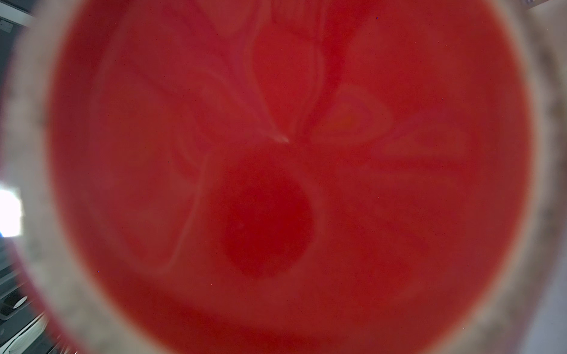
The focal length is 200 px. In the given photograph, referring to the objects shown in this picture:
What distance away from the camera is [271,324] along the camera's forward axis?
67 mm

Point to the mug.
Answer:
(276, 154)

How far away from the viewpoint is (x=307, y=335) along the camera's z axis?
0.064 metres

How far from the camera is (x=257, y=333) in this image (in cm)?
6.4

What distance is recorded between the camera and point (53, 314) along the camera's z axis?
0.210ft

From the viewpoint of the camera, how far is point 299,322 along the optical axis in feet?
0.224
